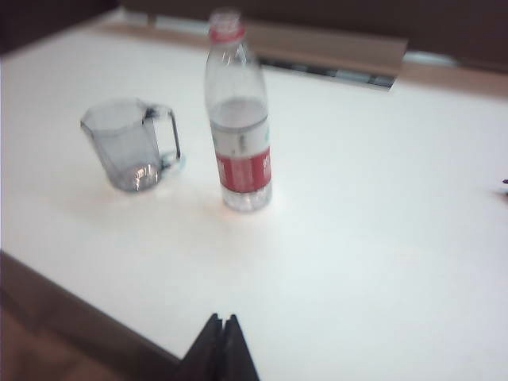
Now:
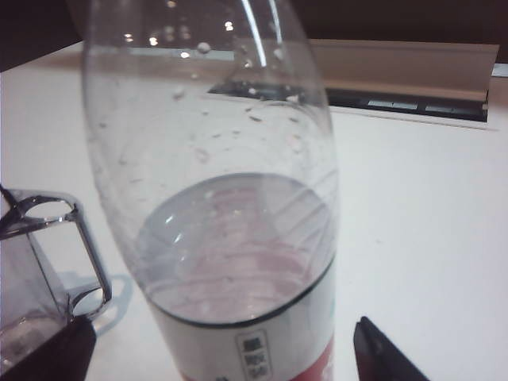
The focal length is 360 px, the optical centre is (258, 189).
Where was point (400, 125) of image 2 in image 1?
[339, 88]
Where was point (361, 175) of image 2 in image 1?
[308, 115]
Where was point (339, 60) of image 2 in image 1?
[310, 42]
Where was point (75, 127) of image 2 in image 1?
[133, 78]
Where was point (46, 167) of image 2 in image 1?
[122, 102]
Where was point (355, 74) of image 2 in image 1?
[321, 52]
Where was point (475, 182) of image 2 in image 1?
[367, 121]
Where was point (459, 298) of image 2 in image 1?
[336, 167]
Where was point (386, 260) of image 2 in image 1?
[309, 153]
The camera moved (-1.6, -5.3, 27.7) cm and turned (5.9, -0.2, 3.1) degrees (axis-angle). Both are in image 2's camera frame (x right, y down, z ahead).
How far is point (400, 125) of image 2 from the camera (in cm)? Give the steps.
Same point in image 1: (339, 88)
Lens distortion: small
With the camera's turn undone = (339, 88) rotated by (-5.9, 0.2, -3.1) degrees = (334, 123)
Parallax in x = 334 - 400 = -66 px
Pixels from centre = 334 - 258 = 76 px
Depth = (focal length * move right - pixels from centre * move ahead) / parallax = (360 * (-1.6) - 76 * 27.7) / (-66) = (-576 - 2105.2) / (-66) = -2681.2 / (-66) = 40.6 cm
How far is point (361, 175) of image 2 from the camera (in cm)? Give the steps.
Same point in image 1: (308, 115)
Lens distortion: small
With the camera's turn undone = (308, 115) rotated by (-5.9, 0.2, -3.1) degrees = (305, 150)
Parallax in x = 305 - 361 = -56 px
Pixels from centre = 305 - 258 = 47 px
Depth = (focal length * move right - pixels from centre * move ahead) / parallax = (360 * (-1.6) - 47 * 27.7) / (-56) = (-576 - 1301.9) / (-56) = -1877.9 / (-56) = 33.5 cm
